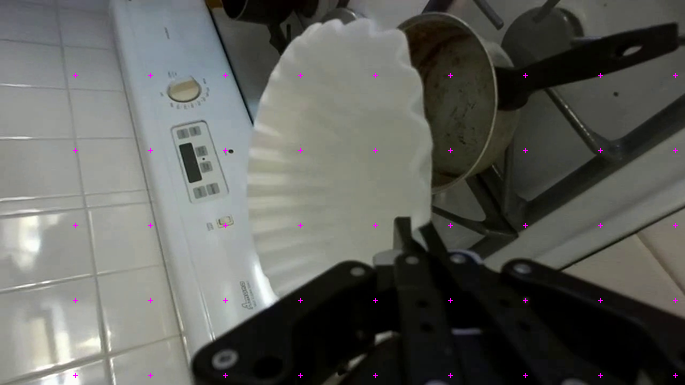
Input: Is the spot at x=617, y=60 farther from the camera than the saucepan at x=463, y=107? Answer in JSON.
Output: {"result": false}
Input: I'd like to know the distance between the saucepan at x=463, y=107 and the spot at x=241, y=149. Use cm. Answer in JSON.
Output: {"result_cm": 35.6}
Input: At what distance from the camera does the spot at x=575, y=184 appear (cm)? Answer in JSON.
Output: {"result_cm": 33.9}
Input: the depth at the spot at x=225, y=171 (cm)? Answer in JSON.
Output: {"result_cm": 59.0}
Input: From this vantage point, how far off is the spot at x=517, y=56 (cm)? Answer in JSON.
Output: {"result_cm": 36.9}
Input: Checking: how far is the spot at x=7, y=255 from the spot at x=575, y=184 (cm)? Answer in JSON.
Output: {"result_cm": 66.6}
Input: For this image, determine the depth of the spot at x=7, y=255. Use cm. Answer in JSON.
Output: {"result_cm": 51.1}
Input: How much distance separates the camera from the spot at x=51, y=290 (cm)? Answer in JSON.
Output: {"result_cm": 50.9}
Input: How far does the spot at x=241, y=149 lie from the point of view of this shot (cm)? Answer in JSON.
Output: {"result_cm": 61.2}
